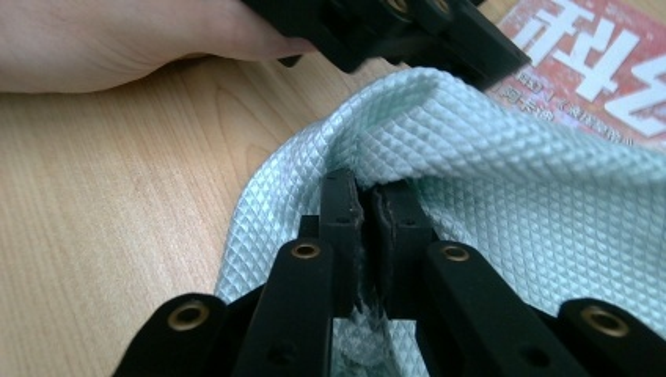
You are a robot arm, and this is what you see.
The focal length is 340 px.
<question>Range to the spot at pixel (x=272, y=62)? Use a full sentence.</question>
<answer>The estimated depth of the spot at pixel (x=272, y=62) from the camera is 0.148 metres.</answer>
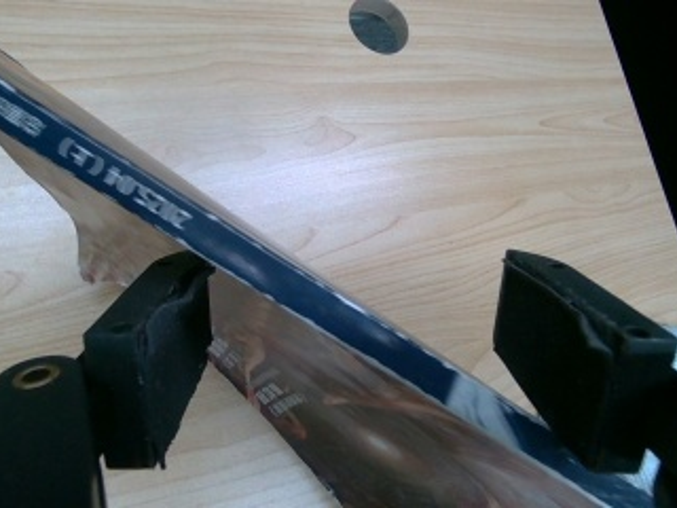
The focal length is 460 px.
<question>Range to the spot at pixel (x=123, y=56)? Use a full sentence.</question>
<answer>The estimated depth of the spot at pixel (x=123, y=56) from the camera is 0.272 metres.</answer>
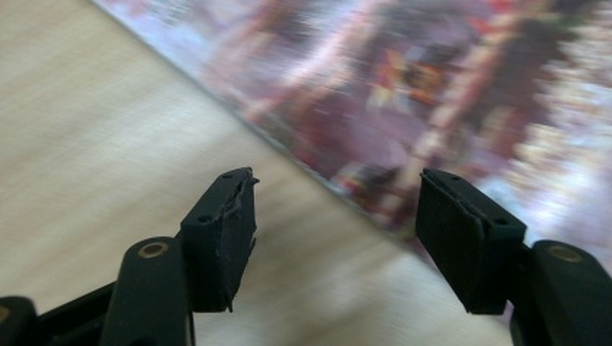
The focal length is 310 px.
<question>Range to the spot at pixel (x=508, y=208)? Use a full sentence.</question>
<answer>The estimated depth of the spot at pixel (x=508, y=208) from the camera is 0.116 metres.</answer>
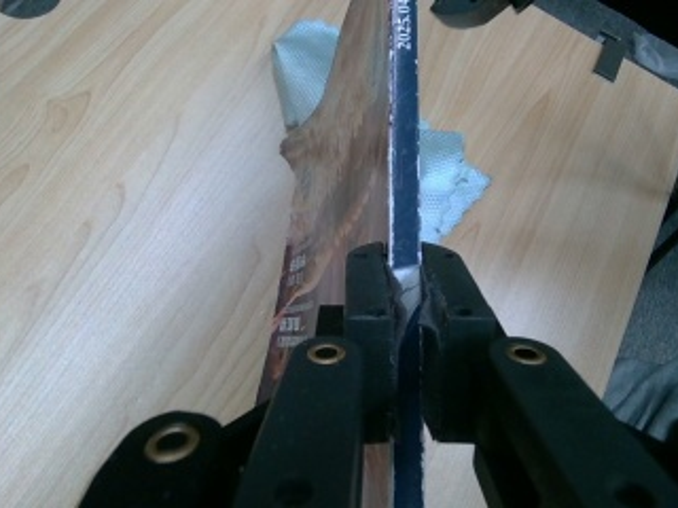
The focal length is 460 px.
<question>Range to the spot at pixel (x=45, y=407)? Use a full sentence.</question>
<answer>The estimated depth of the spot at pixel (x=45, y=407) from the camera is 0.270 metres.</answer>
